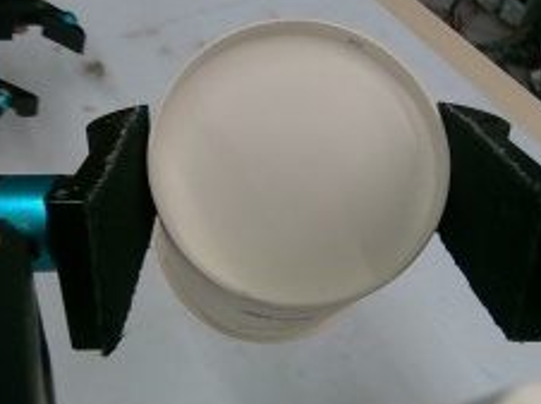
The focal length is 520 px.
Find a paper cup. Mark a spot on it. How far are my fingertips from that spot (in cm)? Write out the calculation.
Where the fingertips would meet: pixel (291, 211), depth ~ 11.2 cm
Paper cup: pixel (298, 151), depth ~ 10.2 cm
Ahead = object depth - fingertip depth = 10.2 - 11.2 = -1.0 cm
Right of the fingertips ~ 0.1 cm
Down from the fingertips ~ -1.2 cm
Straight-line distance = sqrt(ahead**2 + right**2 + down**2) = sqrt((-1.0)**2 + 0.1**2 + (-1.2)**2) = 1.6 cm
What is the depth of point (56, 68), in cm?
50.8
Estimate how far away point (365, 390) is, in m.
0.335
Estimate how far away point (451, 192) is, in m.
0.105
